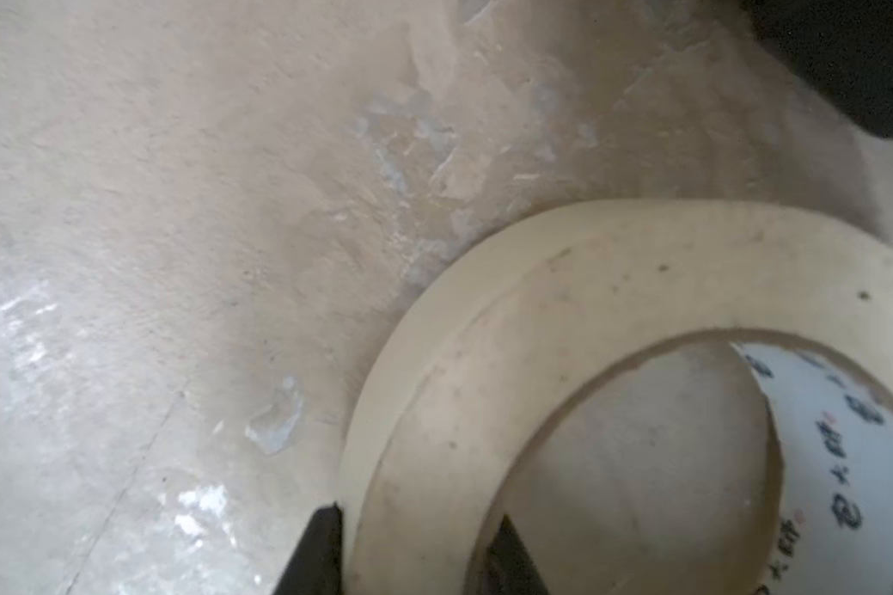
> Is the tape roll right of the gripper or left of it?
right
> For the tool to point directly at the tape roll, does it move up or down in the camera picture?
up
